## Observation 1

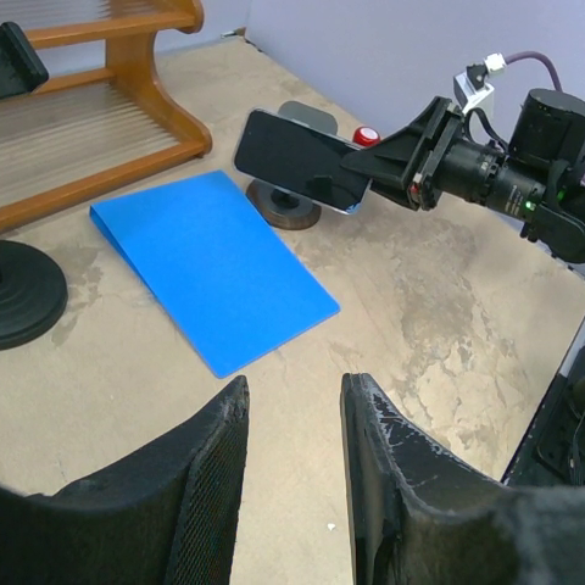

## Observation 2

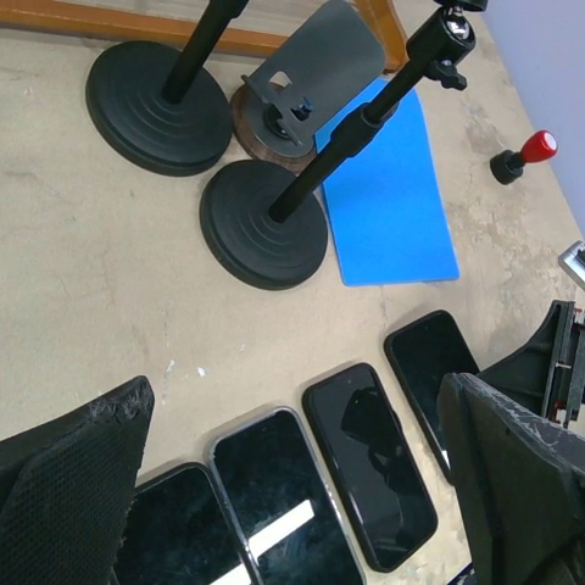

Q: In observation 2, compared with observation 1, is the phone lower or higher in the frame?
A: lower
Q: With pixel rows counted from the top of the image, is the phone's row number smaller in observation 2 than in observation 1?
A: no
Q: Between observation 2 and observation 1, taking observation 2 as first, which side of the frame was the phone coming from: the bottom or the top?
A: the bottom
